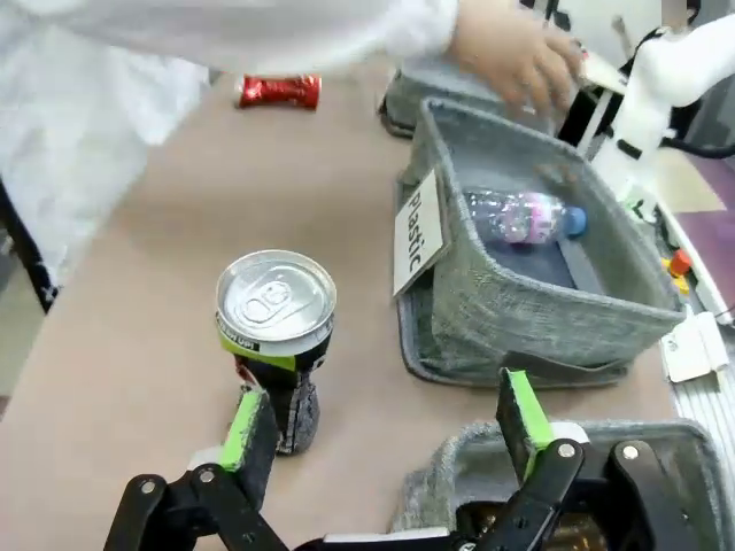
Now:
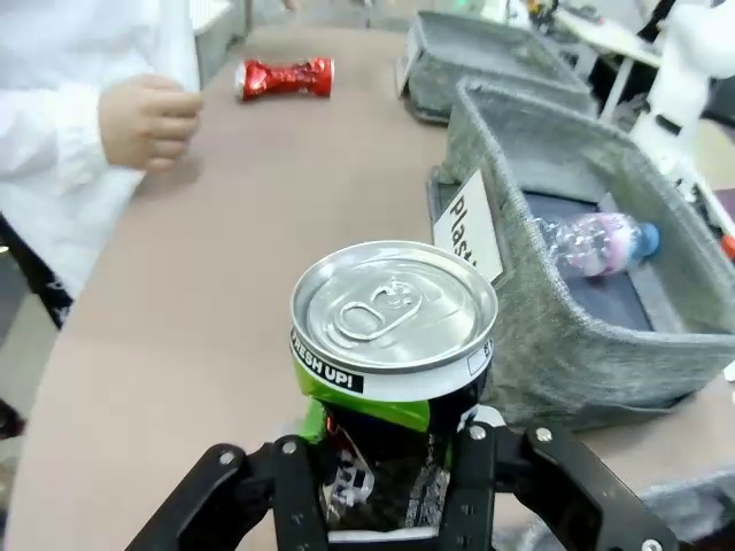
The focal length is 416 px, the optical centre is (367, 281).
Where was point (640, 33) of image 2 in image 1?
[621, 68]
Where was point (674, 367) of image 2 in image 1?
[589, 326]
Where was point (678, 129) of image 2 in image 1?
[638, 153]
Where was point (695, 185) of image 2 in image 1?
[656, 206]
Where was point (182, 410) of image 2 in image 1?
[172, 347]
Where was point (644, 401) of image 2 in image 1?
[565, 357]
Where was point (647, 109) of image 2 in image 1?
[610, 135]
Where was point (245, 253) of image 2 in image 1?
[234, 229]
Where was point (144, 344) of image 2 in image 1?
[143, 296]
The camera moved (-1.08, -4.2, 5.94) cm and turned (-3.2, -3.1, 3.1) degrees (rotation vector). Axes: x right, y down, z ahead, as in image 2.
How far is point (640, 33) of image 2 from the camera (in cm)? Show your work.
Match in image 1: (621, 68)
Lens distortion: too large to triangulate
Depth by eye ≈ 158.6 cm
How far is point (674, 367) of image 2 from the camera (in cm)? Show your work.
Match in image 1: (589, 326)
Lens distortion: too large to triangulate
Depth by eye ≈ 19.3 cm
